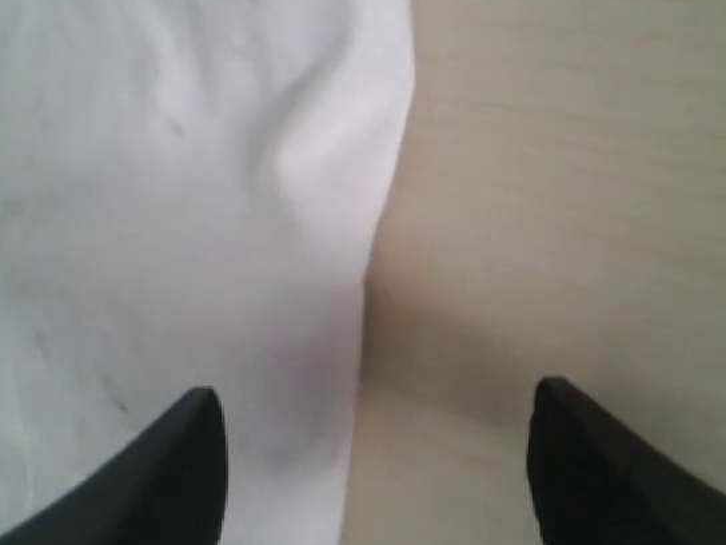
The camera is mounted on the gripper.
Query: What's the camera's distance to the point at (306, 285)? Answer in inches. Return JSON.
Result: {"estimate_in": 6.4}
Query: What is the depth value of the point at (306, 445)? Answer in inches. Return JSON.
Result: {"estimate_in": 6.9}
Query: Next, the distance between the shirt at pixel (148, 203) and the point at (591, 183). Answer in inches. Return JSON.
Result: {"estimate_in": 4.9}
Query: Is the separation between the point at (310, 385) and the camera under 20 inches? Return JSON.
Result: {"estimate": true}
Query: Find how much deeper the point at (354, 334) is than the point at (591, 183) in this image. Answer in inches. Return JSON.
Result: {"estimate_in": 1.6}
